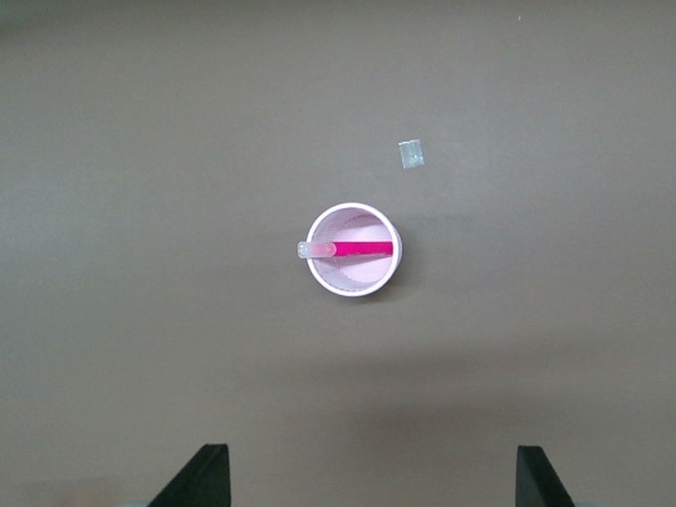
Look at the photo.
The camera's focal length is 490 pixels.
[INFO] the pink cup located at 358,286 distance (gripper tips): 0.349 m
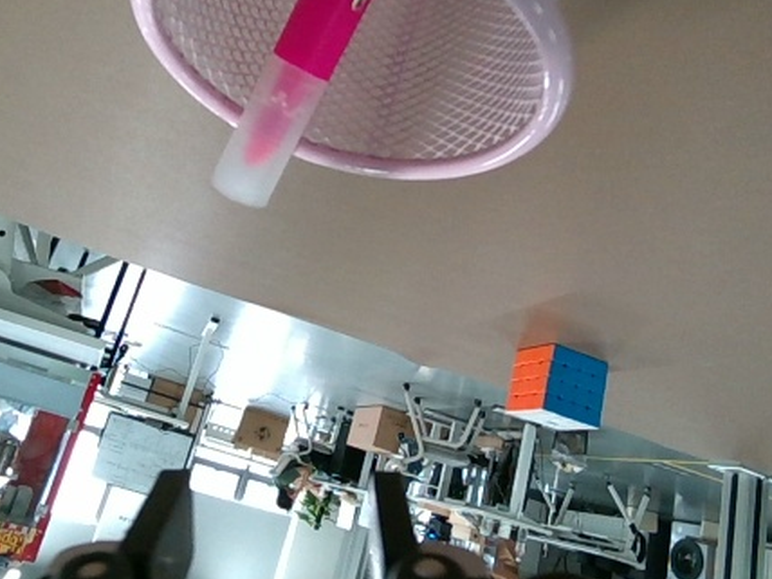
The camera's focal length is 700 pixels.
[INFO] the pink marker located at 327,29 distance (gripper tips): 0.110 m
